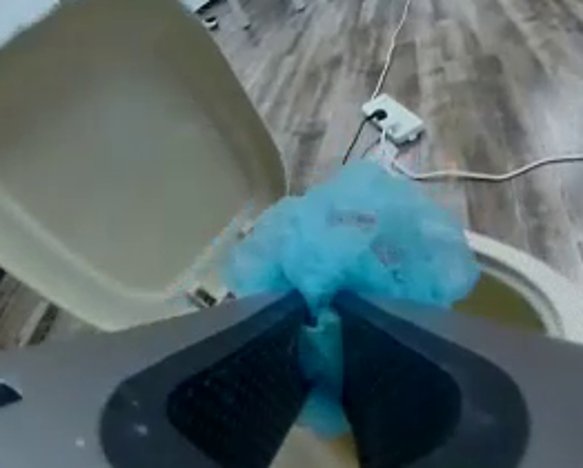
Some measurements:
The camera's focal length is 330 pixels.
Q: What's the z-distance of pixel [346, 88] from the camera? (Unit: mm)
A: 1162 mm
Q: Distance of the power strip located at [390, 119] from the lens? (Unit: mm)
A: 873 mm
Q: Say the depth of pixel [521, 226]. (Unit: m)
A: 0.600 m
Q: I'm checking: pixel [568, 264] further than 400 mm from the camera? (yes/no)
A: yes
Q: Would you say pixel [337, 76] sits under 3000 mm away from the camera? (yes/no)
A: yes
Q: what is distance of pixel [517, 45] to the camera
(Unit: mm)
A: 871 mm
